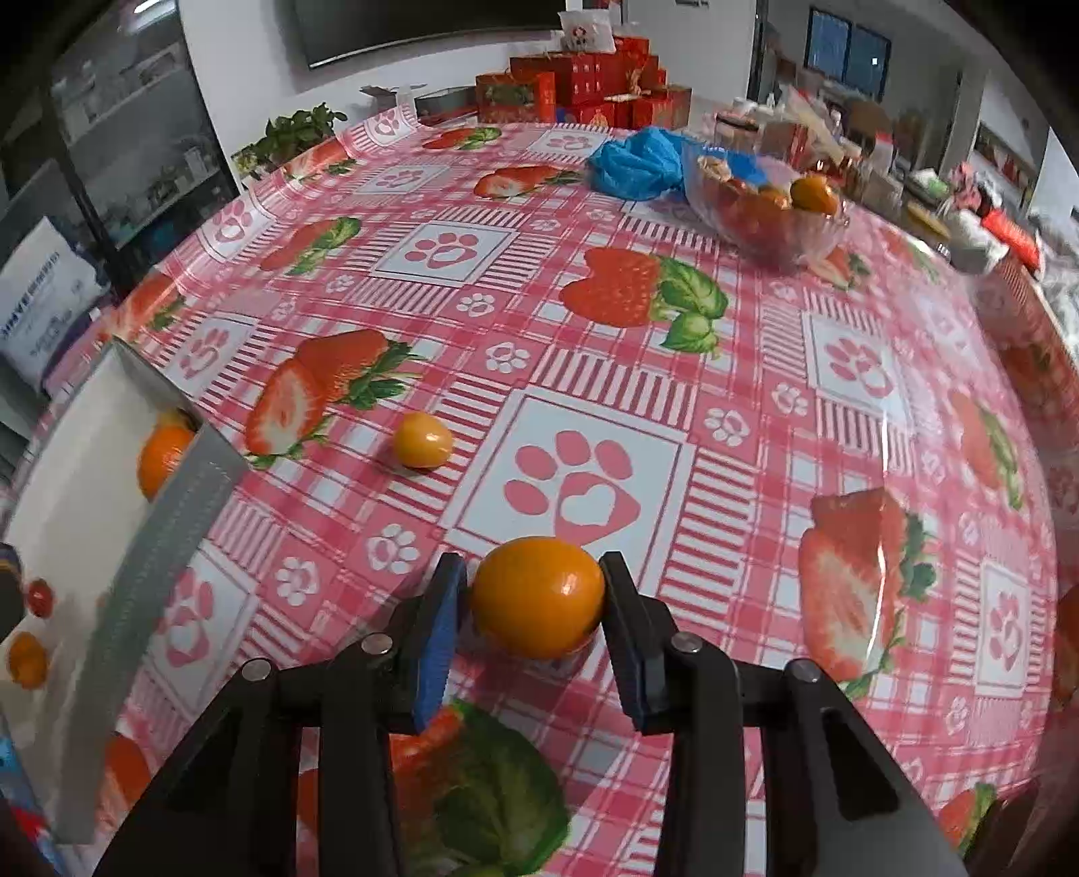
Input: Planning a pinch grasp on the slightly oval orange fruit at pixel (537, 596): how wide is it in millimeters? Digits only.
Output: 35
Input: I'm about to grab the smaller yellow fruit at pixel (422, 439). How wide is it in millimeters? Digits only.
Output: 23
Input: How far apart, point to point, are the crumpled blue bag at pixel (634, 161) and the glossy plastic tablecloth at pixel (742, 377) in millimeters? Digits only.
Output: 208
